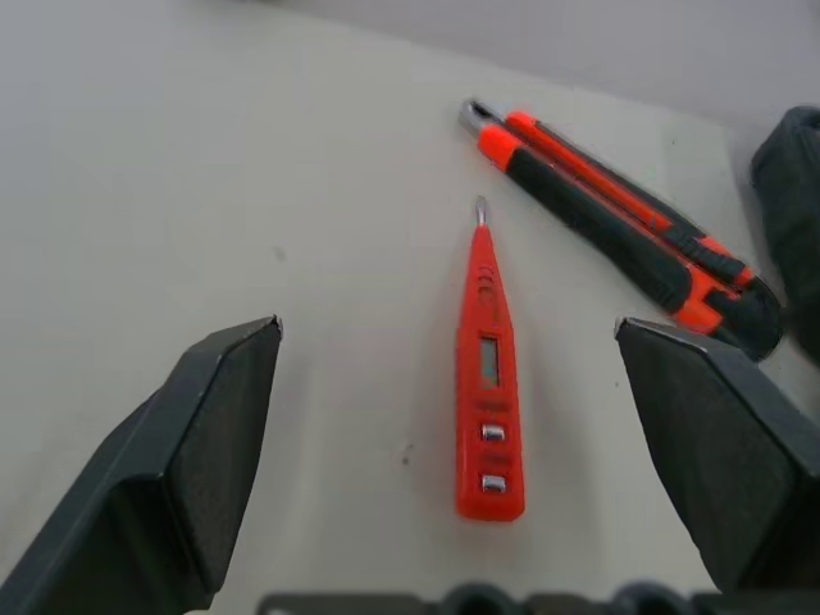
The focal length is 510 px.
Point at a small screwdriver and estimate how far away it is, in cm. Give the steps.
Position in the image: (488, 422)
Opposite edges: (456, 358), (514, 358)
Size in the image = 514 - 456 = 58 px
Physical size ≈ 1.6 cm
Depth = focal length × physical size / size in the image = 510 × 1.6 / 58 = 14.1 cm
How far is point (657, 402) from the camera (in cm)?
8.7
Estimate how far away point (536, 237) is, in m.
0.193
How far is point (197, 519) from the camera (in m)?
0.064
